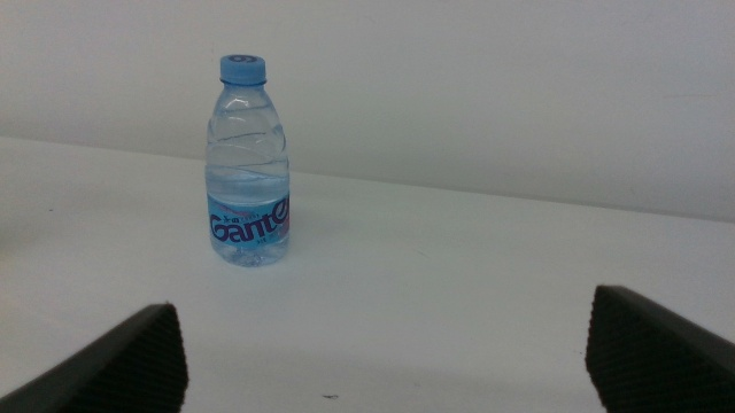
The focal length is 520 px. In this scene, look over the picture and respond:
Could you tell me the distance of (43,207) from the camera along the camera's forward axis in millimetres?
488

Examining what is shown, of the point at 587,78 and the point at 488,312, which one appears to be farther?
the point at 587,78

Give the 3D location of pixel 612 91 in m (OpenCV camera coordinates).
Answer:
(0.281, -0.131, 0.580)

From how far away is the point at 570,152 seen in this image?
618 mm

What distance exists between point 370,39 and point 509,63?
0.512 ft

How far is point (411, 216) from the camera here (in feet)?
1.789

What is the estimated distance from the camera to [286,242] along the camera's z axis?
0.444 meters

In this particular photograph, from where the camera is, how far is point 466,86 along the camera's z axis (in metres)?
0.592

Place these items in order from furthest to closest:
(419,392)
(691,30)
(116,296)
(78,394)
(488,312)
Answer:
(691,30) > (488,312) > (116,296) > (419,392) > (78,394)

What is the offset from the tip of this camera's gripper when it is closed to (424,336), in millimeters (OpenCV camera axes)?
(41, 63, 266)

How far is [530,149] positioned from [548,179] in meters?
0.047

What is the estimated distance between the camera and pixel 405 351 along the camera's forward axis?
37.0 cm

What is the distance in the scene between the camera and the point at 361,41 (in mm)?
580

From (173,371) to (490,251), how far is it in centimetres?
41.7

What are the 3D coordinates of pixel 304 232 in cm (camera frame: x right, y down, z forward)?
(-5.2, 2.2, 49.6)

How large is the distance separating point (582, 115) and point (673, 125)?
0.102m

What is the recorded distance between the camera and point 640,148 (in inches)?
23.94

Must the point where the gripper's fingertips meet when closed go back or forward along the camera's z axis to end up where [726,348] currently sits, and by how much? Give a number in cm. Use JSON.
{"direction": "back", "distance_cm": 2.9}

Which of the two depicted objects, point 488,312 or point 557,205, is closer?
point 488,312

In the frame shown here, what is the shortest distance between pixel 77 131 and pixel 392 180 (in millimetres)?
404

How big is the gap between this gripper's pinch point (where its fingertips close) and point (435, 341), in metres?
0.276

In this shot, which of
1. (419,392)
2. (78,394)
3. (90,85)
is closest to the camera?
(78,394)

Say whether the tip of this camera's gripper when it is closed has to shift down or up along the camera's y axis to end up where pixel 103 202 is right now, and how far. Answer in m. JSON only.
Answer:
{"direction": "up", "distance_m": 0.039}

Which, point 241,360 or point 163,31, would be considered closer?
point 241,360

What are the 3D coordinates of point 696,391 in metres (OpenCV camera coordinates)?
(0.054, 0.030, 0.084)

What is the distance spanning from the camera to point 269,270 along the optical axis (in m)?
0.438

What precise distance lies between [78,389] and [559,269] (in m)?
0.462
